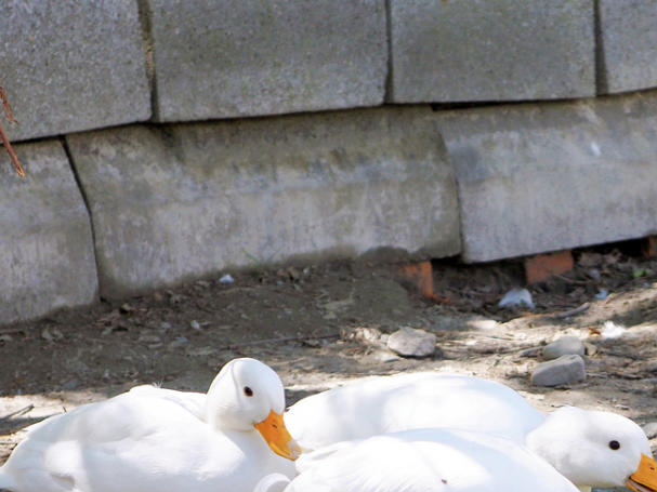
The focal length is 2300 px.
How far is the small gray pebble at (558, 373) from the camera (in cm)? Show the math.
Opposite edges: (530, 376), (585, 367)
Physical size: about 25.7 cm
Apparent size = sqrt((585 - 530)^2 + (376 - 367)^2) = 56 px
Distance = focal length * physical size / apparent size = 2300 * 25.7 / 56 = 1055.5 cm
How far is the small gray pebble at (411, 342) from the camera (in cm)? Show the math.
Opposite edges: (386, 338), (437, 348)
Physical size: about 26.0 cm
Apparent size = sqrt((437 - 386)^2 + (348 - 338)^2) = 52 px
Distance = focal length * physical size / apparent size = 2300 * 26.0 / 52 = 1150.0 cm
